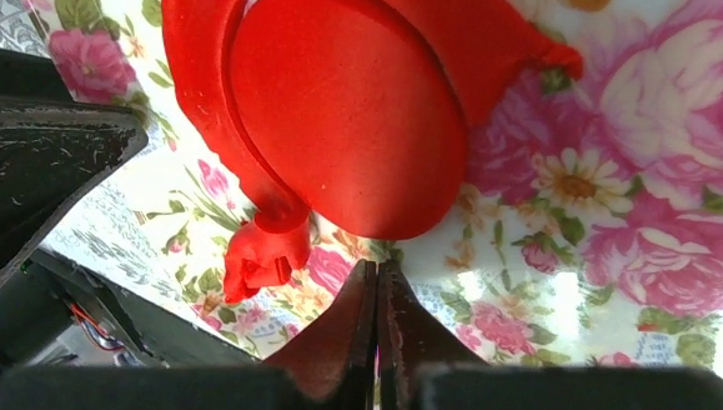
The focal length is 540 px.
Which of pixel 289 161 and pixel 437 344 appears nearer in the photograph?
pixel 437 344

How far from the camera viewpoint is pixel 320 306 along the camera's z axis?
0.192 m

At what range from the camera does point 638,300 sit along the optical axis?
0.336 feet

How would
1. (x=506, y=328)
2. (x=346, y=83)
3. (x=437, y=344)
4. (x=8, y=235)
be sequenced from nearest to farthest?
(x=437, y=344) → (x=346, y=83) → (x=506, y=328) → (x=8, y=235)

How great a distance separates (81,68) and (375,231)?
10.4 cm

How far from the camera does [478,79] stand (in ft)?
0.299

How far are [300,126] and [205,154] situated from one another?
6.0cm

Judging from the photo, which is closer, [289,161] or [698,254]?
[698,254]

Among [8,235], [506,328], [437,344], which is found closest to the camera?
[437,344]

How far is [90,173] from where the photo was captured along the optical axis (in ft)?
0.550

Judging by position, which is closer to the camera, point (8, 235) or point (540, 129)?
point (540, 129)

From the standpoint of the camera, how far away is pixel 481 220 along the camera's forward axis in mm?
115

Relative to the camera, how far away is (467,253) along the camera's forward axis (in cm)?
12.5

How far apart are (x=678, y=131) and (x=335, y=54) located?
0.200 ft

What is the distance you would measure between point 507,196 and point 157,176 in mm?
145

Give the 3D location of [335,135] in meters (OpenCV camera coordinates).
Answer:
(-0.006, -0.015, 0.118)

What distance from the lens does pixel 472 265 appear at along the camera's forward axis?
0.415ft

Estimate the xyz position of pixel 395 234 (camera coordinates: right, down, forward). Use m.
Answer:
(0.008, 0.007, 0.130)

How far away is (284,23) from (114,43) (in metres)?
0.082

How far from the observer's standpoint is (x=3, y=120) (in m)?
0.139

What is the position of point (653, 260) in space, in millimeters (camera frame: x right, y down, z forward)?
(53, 10, 95)

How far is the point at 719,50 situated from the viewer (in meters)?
0.068
